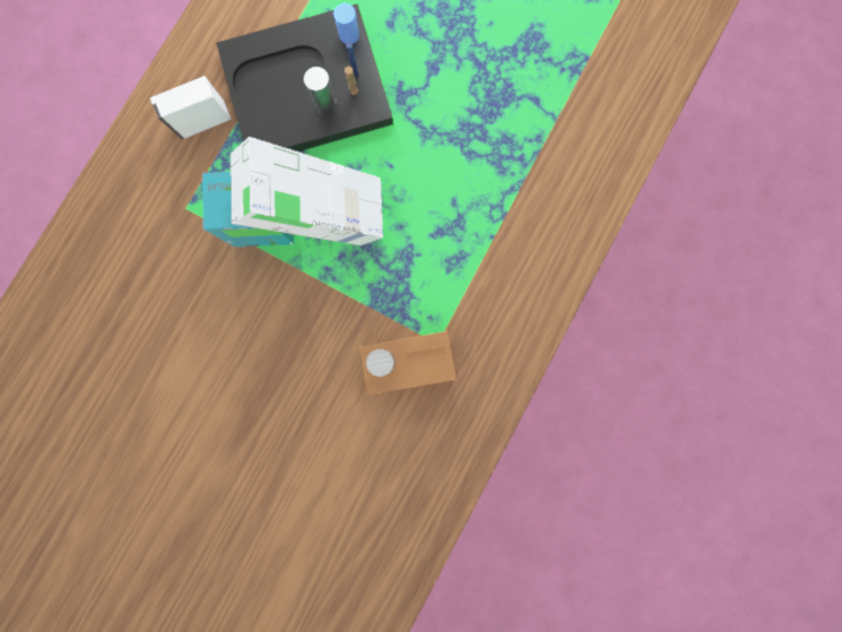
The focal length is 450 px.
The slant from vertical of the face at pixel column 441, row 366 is 90°.
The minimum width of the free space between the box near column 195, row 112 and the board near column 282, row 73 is 11 mm.
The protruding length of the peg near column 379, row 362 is 41 mm.
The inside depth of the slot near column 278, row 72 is 6 mm.
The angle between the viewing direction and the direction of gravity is 5°.
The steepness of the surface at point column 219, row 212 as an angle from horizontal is 0°.
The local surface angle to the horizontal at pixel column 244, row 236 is 90°.
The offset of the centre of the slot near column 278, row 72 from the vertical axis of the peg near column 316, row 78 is 69 mm.
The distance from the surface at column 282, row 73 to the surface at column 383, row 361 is 363 mm.
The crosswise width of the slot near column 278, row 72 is 50 mm.
